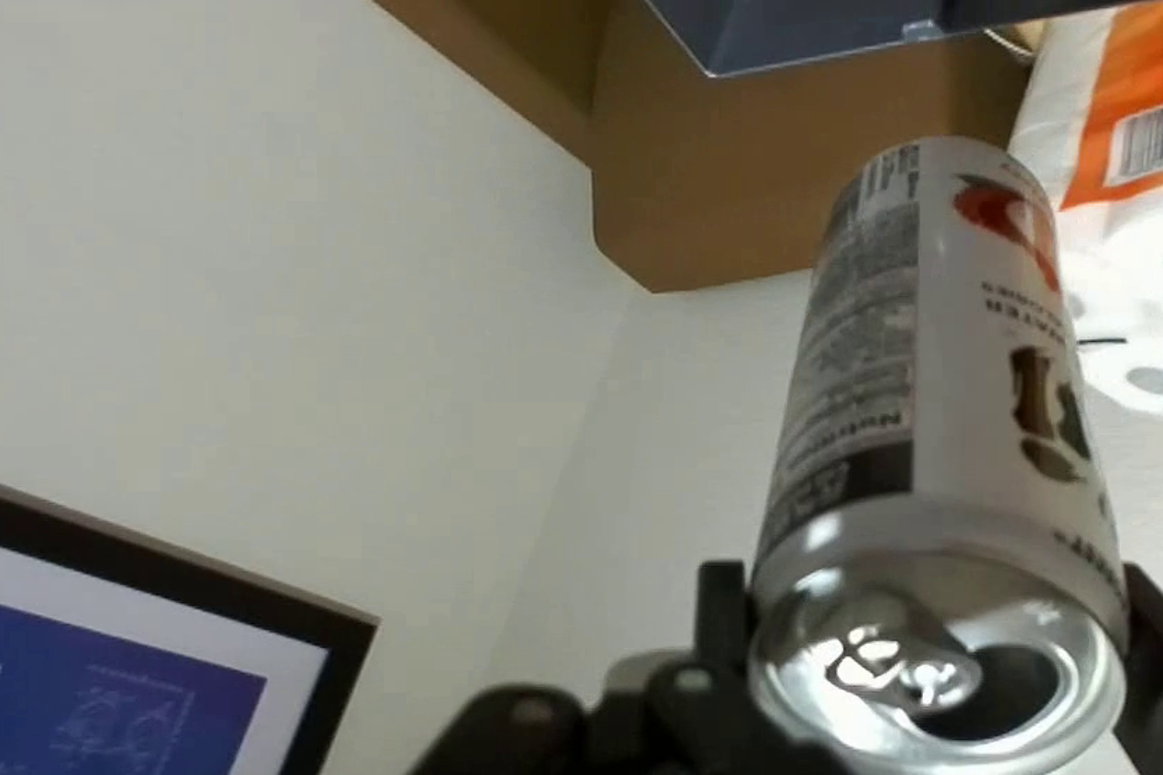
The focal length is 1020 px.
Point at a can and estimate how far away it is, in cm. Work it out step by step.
Position in the image: (927, 351)
Opposite edges: (773, 471), (1097, 466)
Apparent size = √((1097 − 773)² + (471 − 466)²) = 324 px
Actual size ≈ 5.2 cm
Depth = focal length × actual size / apparent size = 1020 × 5.2 / 324 = 16.4 cm
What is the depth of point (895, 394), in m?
0.166
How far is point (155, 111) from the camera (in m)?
1.066
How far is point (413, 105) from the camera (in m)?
1.246
